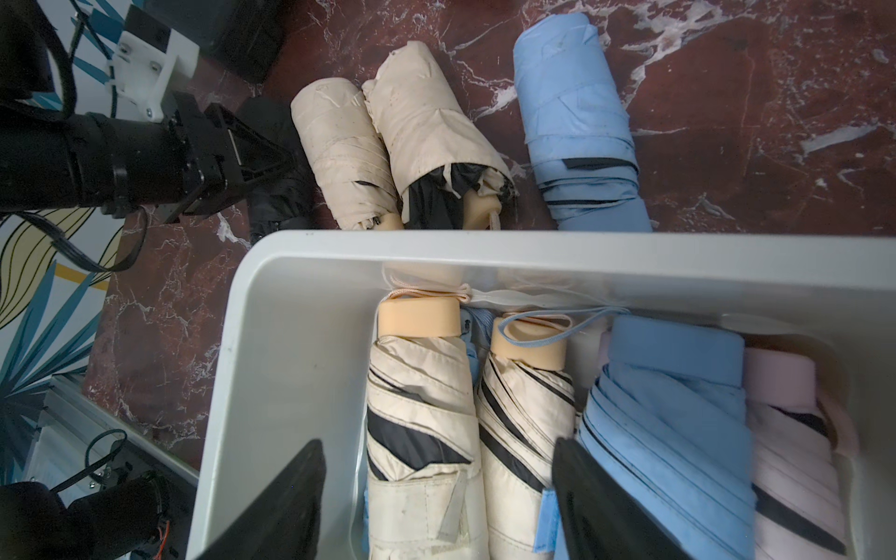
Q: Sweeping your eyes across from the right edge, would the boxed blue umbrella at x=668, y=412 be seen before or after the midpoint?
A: before
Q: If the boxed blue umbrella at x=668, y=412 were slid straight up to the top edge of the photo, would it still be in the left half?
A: no
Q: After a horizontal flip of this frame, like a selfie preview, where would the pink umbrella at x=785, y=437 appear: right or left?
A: left
